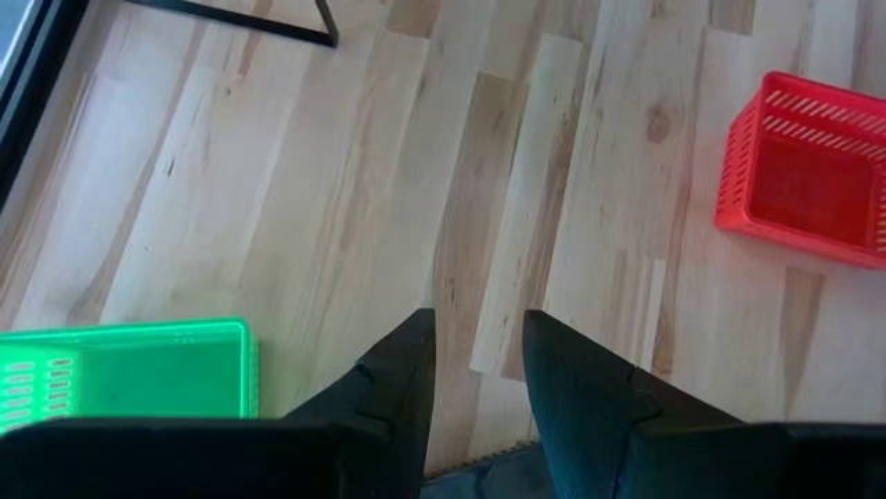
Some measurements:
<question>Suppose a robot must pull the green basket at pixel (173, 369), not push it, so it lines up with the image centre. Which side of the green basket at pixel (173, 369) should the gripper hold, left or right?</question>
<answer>Right</answer>
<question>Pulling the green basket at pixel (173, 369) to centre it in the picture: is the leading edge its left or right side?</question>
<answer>Right</answer>
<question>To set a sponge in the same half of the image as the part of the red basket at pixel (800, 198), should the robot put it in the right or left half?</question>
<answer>Right</answer>
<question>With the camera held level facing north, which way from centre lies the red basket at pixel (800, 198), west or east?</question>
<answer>East</answer>
